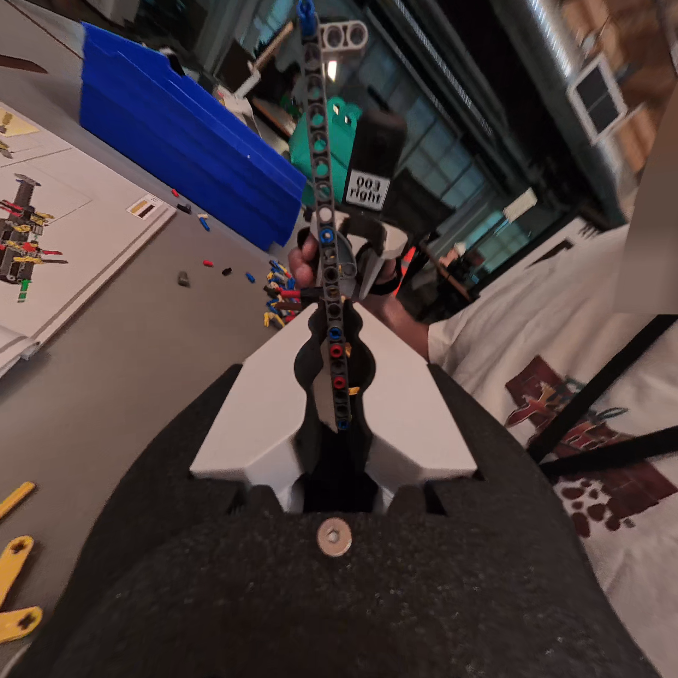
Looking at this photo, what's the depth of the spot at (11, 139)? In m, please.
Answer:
~0.26m
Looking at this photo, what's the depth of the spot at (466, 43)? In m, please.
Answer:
~3.96m
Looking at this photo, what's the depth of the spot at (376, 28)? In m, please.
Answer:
~4.96m
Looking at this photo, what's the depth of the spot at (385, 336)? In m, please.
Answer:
~0.11m
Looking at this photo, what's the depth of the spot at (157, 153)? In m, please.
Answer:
~0.37m
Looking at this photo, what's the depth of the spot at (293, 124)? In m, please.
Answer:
~2.83m
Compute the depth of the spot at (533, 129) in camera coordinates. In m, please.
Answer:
~4.26m
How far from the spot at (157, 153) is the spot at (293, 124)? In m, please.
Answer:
~3.11m
